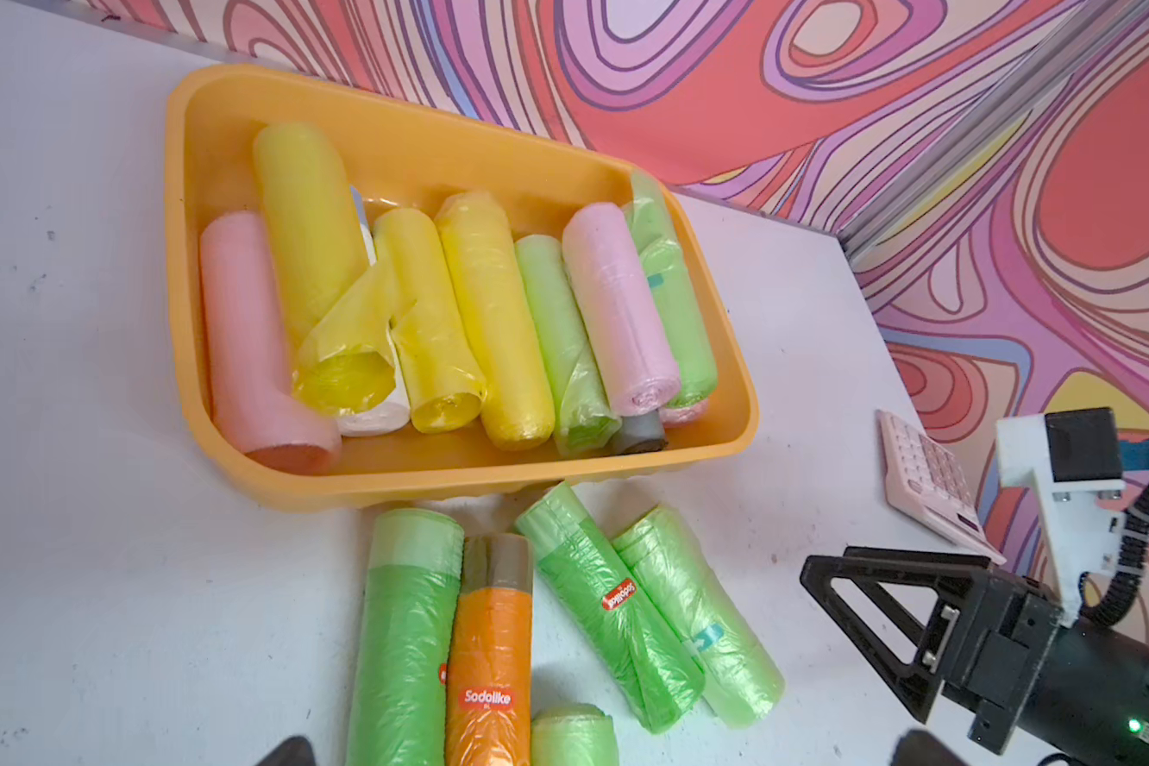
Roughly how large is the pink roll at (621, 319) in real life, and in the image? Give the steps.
Physical size ≈ 13.6 cm
Opposite edges: (583, 208), (653, 411)
Size in pixels = √((653 − 583)² + (411 − 208)²) = 215 px
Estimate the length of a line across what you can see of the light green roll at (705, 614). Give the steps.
Physical size ≈ 3.9 cm
Opposite edges: (677, 632), (730, 599)
Size in pixels = √((730 − 677)² + (632 − 599)²) = 62 px
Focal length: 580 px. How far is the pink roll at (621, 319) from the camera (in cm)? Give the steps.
Depth = focal length × physical size ÷ size in pixels = 580 × 13.6 ÷ 215 = 36.7 cm
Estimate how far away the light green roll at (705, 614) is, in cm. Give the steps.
Depth = focal length × physical size ÷ size in pixels = 580 × 3.9 ÷ 62 = 36.5 cm
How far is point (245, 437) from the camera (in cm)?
27.0
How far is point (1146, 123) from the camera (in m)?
0.557
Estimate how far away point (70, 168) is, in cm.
32.6
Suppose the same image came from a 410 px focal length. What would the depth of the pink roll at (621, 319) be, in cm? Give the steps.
Depth = focal length × physical size ÷ size in pixels = 410 × 13.6 ÷ 215 = 25.9 cm
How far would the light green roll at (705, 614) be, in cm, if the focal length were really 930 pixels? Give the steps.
Depth = focal length × physical size ÷ size in pixels = 930 × 3.9 ÷ 62 = 58.5 cm
